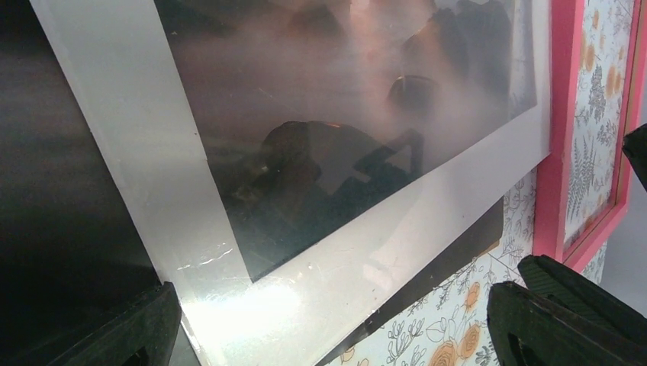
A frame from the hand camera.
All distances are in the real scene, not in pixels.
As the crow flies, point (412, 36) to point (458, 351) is 21.9 cm.
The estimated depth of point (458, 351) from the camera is 24.1 cm.
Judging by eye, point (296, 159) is 12.2 cm from the camera.
